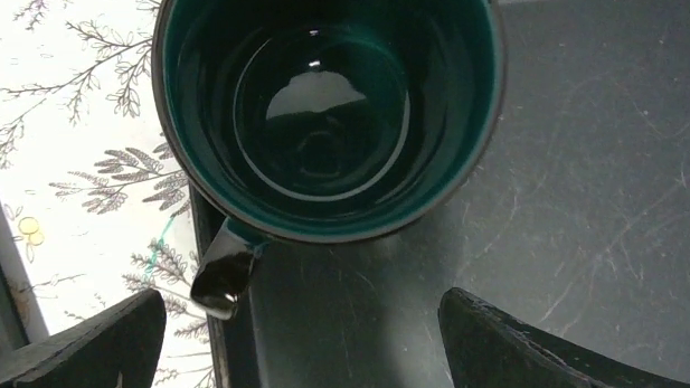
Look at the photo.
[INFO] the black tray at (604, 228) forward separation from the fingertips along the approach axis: 56 mm.
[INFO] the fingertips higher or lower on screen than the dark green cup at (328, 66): Lower.
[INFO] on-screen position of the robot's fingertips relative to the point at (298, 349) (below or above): Above.
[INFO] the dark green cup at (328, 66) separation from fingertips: 91 mm.
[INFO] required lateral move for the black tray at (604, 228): Right.
